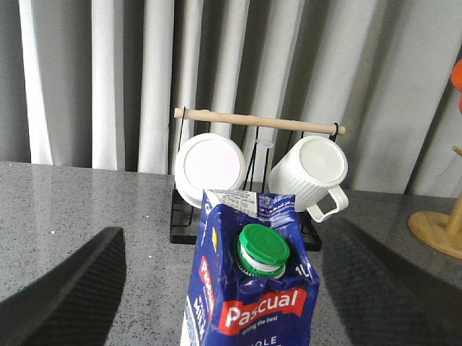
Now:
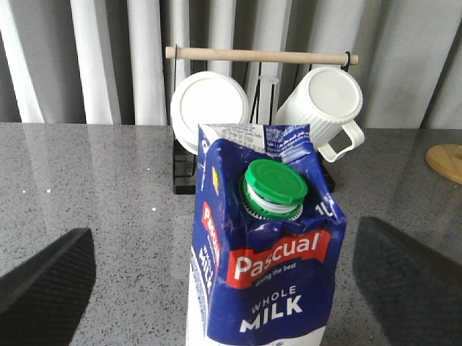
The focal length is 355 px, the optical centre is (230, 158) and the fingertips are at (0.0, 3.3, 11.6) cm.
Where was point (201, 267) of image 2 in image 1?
[194, 316]
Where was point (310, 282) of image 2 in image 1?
[289, 334]
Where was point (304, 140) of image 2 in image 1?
[290, 209]
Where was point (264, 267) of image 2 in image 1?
[250, 317]
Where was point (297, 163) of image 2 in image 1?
[283, 228]
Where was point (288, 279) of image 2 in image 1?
[270, 330]
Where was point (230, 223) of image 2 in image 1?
[225, 278]
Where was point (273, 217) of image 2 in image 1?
[260, 275]
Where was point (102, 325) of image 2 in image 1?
out of view
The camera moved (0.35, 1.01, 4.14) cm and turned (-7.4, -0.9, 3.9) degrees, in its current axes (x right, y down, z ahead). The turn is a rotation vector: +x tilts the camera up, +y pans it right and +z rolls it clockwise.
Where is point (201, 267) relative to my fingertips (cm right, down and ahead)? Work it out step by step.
In image 1: (194, 316)
Lens distortion: small
Corrected for the turn = (194, 316) rotated by (7.4, 0.9, -3.9) degrees = (210, 265)
Disparity in x = 210 − 201 = 9 px, too small to triangulate
Depth ≈ 22.1 cm
Right of the camera = (x − centre x) × depth ÷ focal length = (201 − 230) × 22.1 ÷ 355 = -1.8 cm
Down from the camera = (y − centre y) × depth ÷ focal length = (267 − 158) × 22.1 ÷ 355 = 6.8 cm
Offset = (right, down, depth) − fingertips = (-1.8, 6.8, 22.1) − (0.0, 3.3, 11.6) = (-1.8, 3.5, 10.5) cm
Between the fingers? no
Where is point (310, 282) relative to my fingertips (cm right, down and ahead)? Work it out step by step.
In image 1: (289, 334)
Lens distortion: small
Corrected for the turn = (289, 334) rotated by (7.4, 0.9, -3.9) degrees = (301, 276)
Disparity in x = 301 − 310 = -9 px, too small to triangulate
Depth ≈ 18.4 cm
Right of the camera = (x − centre x) × depth ÷ focal length = (310 − 230) × 18.4 ÷ 355 = 4.1 cm
Down from the camera = (y − centre y) × depth ÷ focal length = (282 − 158) × 18.4 ÷ 355 = 6.4 cm
Offset = (right, down, depth) − fingertips = (4.1, 6.4, 18.4) − (0.0, 3.3, 11.6) = (4.1, 3.1, 6.8) cm
Between the fingers? no
